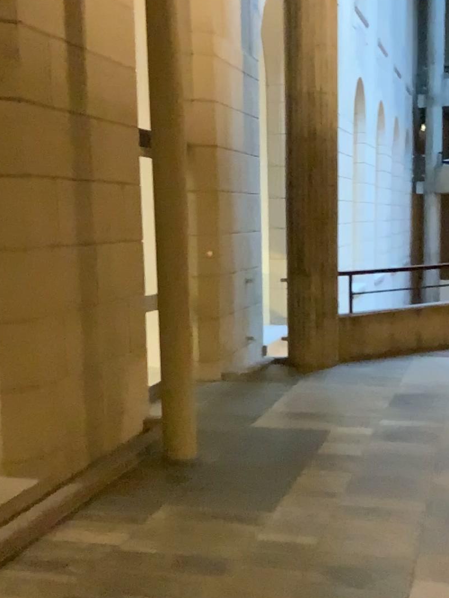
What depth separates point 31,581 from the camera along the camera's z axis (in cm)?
374

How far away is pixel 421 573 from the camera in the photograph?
3716 millimetres

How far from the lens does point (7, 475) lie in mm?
4975

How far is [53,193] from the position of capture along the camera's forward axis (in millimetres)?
5001

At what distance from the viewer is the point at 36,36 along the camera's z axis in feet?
16.0

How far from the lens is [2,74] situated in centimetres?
486
